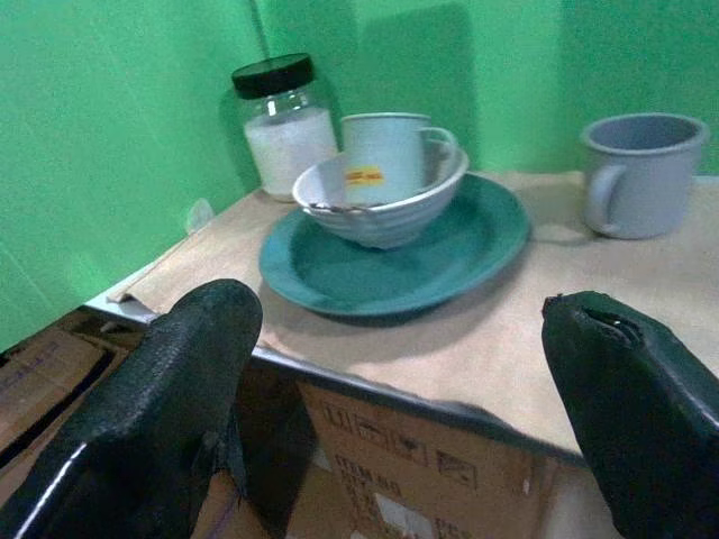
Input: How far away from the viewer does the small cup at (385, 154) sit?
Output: About 37.7 centimetres.
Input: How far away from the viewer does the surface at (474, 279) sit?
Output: About 31.0 centimetres.
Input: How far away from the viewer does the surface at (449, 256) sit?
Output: About 38.0 centimetres.
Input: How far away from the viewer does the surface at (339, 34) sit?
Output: About 49.6 centimetres.
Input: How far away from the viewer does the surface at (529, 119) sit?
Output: About 45.6 centimetres.
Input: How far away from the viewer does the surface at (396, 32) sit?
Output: About 46.8 centimetres.
